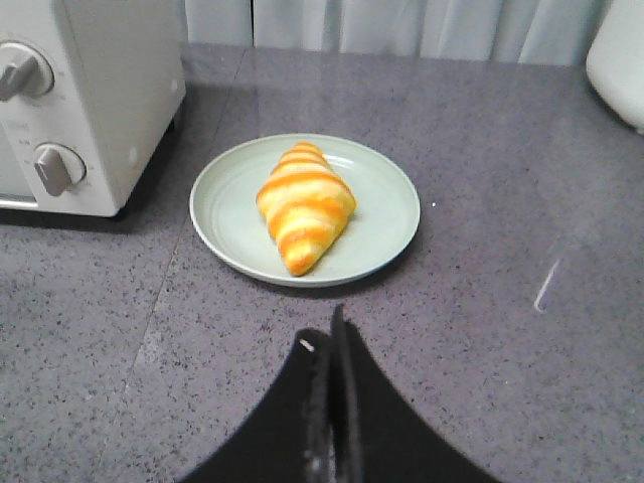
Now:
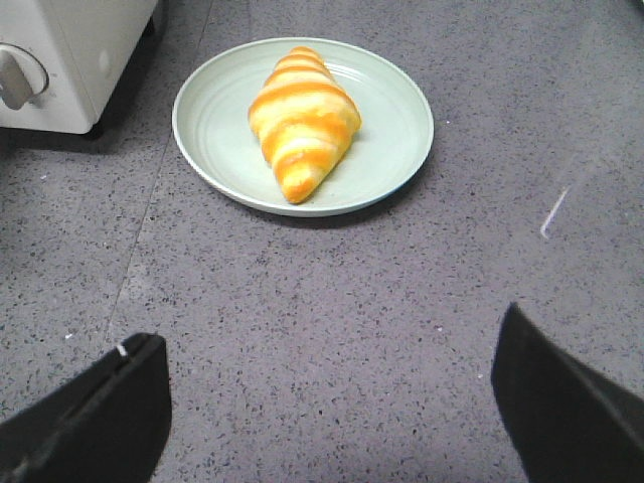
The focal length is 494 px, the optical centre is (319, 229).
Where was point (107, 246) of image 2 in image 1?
[126, 315]
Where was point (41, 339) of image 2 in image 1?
[63, 400]
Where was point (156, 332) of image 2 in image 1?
[169, 394]
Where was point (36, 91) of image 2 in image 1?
[74, 181]
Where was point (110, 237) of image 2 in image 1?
[129, 307]
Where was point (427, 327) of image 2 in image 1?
[419, 388]
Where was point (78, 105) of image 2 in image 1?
[109, 192]
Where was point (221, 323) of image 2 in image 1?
[229, 385]
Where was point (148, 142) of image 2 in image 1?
[166, 223]
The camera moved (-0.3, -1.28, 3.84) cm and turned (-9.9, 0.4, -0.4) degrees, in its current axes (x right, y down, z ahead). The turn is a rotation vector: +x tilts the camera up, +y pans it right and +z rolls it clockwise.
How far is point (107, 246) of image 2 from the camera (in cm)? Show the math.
In image 1: (126, 315)
Lens distortion: small
With the camera's turn undone = (126, 315) rotated by (9.9, -0.4, 0.4) degrees = (125, 228)
Parallax in x = 125 - 107 = 18 px
Pixels from centre = 125 - 319 = -194 px
Depth = (focal length * move right - pixels from centre * move ahead) / parallax = (494 * (-0.3) - (-194) * 3.84) / 18 = (-148.2 - (-744.96)) / 18 = 596.76 / 18 = 33.2 cm
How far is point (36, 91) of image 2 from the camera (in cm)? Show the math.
In image 1: (74, 181)
Lens distortion: small
With the camera's turn undone = (74, 181) rotated by (9.9, -0.4, 0.4) degrees = (62, 90)
Parallax in x = 62 - 36 = 26 px
Pixels from centre = 62 - 319 = -257 px
Depth = (focal length * move right - pixels from centre * move ahead) / parallax = (494 * (-0.3) - (-257) * 3.84) / 26 = (-148.2 - (-986.88)) / 26 = 838.68 / 26 = 32.3 cm
